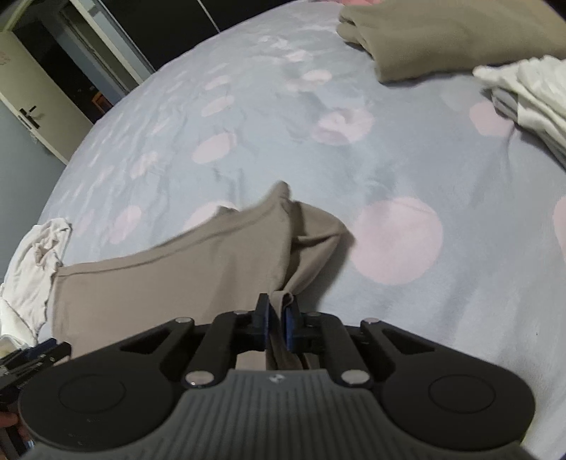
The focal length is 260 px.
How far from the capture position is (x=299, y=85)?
356 mm

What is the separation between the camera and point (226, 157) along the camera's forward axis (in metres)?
0.321

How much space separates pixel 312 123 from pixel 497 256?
23.8cm

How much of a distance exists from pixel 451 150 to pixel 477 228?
3.25 inches

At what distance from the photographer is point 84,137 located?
1.889m

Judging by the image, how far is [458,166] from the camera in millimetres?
182

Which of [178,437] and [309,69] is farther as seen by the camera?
[309,69]

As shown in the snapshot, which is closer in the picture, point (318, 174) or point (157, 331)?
point (157, 331)

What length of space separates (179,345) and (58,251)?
0.555 meters

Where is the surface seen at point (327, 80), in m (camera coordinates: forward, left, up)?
(0.334, -0.071, 0.231)

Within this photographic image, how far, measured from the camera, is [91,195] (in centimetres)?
50.7

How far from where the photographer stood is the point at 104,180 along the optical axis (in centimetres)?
50.8

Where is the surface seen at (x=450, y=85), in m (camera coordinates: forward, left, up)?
(0.234, -0.211, 0.188)

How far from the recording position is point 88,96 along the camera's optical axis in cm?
271.8

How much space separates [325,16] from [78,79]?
12.400 feet

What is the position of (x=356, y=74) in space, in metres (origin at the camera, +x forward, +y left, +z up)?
(0.316, -0.111, 0.235)

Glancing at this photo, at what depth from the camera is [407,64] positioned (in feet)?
0.791

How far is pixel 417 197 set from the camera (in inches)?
7.31

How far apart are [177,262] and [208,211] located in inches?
3.05

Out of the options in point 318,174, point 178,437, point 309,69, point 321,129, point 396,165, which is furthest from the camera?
point 309,69

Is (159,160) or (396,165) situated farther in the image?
(159,160)

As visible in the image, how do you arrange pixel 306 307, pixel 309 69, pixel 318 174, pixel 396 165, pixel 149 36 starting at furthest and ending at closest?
pixel 149 36 > pixel 309 69 > pixel 318 174 > pixel 396 165 > pixel 306 307

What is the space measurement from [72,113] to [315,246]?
9.410ft
